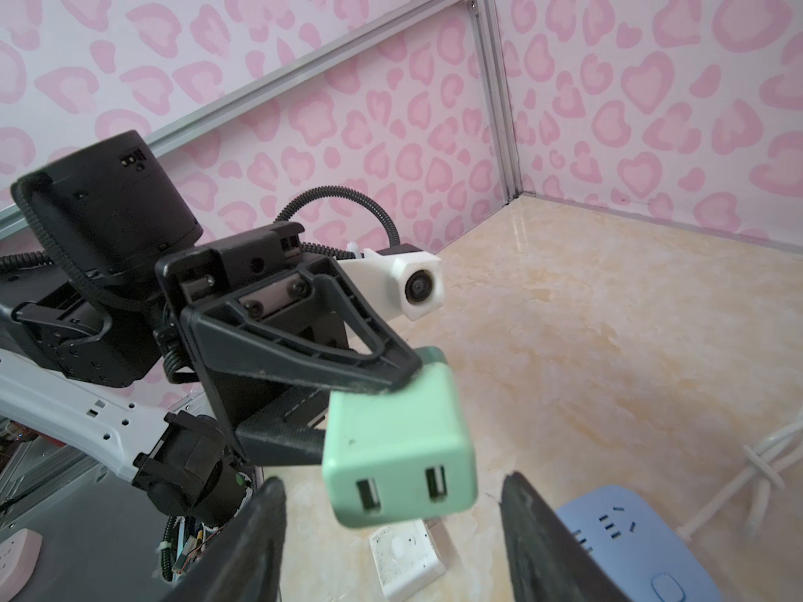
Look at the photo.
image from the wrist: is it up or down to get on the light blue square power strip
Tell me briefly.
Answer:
Needs to go down.
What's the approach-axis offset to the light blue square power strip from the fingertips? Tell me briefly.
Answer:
8.5 cm forward.
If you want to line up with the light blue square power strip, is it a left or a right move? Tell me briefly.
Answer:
Confirmed: right.
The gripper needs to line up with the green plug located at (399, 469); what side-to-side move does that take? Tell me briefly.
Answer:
0.3 cm to the right, roughly.
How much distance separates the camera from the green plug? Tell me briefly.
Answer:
Its depth is about 8.7 cm.
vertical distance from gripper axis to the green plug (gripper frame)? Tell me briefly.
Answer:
Target offset 1.2 cm up.
